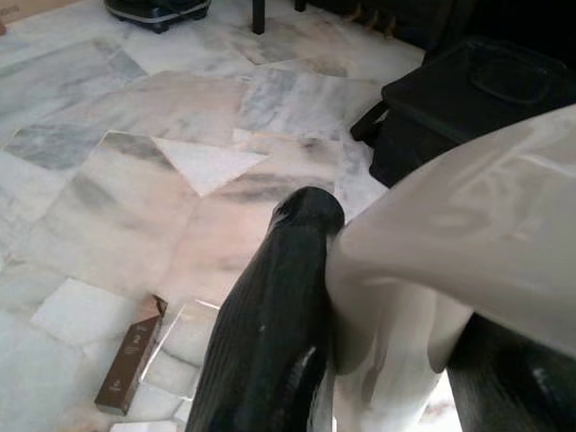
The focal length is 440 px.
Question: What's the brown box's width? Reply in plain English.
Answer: The brown box has a width of 54 mm.

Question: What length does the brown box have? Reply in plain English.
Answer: The actual length of the brown box is close to 203 mm.

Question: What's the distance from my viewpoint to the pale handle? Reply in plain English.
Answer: The distance between the lens and the pale handle is 81 mm.

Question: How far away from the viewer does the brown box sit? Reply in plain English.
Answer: From where the picture was taken, the brown box is about 730 mm away.

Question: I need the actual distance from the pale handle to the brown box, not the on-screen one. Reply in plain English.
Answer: Measured point to point, the pale handle and the brown box are 782 mm apart.

